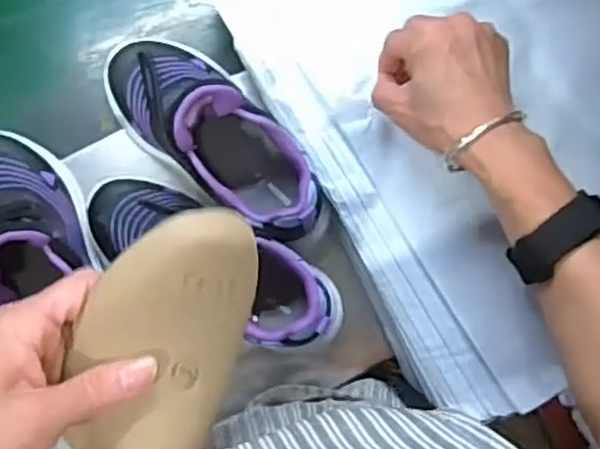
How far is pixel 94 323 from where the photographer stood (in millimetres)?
341

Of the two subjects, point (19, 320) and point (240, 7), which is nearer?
point (19, 320)

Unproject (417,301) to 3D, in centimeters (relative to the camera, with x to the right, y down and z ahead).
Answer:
(8.6, 5.6, 52.7)

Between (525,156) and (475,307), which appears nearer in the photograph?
(525,156)

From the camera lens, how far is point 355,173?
532mm

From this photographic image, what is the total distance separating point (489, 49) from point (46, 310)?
306 mm

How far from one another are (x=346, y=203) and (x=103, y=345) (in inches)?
9.55

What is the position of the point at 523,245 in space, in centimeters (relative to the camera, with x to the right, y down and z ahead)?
(12.9, 1.2, 41.9)

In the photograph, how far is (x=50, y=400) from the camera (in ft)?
1.034

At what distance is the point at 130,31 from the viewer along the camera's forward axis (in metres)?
0.627

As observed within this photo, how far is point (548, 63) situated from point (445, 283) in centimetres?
17.9

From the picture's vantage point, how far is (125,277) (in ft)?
1.095

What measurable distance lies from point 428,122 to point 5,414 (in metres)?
0.293

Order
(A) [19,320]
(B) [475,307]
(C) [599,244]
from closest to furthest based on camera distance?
(A) [19,320] → (C) [599,244] → (B) [475,307]

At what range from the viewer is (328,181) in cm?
53.7

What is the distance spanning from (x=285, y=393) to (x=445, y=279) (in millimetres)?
142

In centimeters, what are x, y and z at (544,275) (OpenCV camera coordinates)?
(13.9, 2.9, 41.4)

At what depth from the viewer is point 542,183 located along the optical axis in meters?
0.417

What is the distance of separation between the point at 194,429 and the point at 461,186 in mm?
268

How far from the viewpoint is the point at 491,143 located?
0.431 m

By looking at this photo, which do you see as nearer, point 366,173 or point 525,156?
point 525,156

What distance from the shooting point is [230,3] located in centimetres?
55.1

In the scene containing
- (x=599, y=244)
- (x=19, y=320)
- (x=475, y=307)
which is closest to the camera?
(x=19, y=320)
